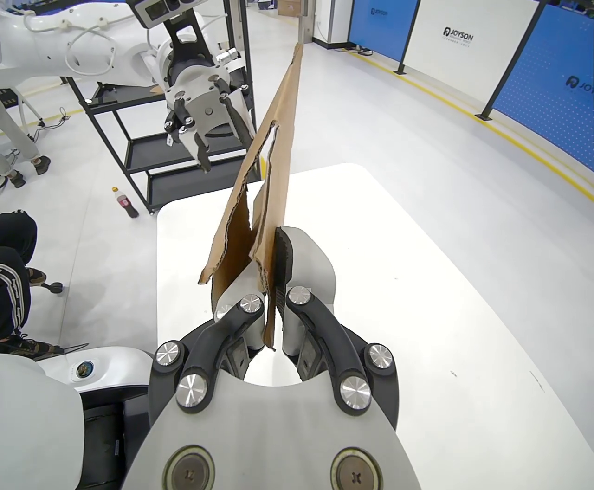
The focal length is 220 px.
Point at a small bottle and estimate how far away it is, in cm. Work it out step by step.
Pixel: (126, 202)
Edge pixels: (113, 187), (135, 217)
Size in the image = sqrt((135 - 113)**2 + (217 - 187)**2) = 37 px
Real size ~ 23.0 cm
Distance = focal length * real size / size in the image = 220 * 23.0 / 37 = 136.8 cm
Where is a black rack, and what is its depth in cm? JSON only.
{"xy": [126, 96], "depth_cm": 95.7}
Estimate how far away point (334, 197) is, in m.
0.573
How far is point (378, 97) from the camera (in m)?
2.464
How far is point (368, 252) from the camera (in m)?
0.475
